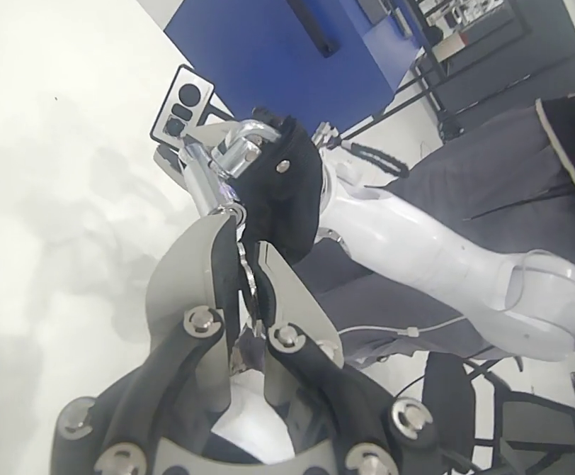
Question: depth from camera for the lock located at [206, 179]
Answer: 5.7 inches

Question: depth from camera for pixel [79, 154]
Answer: 13.5 inches

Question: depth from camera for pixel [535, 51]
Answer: 141.7 inches

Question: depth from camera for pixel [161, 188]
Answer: 16.1 inches

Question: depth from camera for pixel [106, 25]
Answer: 16.6 inches

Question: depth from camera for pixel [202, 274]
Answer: 4.2 inches

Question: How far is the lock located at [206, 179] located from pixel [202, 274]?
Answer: 2.1 inches

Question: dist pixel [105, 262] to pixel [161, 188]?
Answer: 4.8 inches

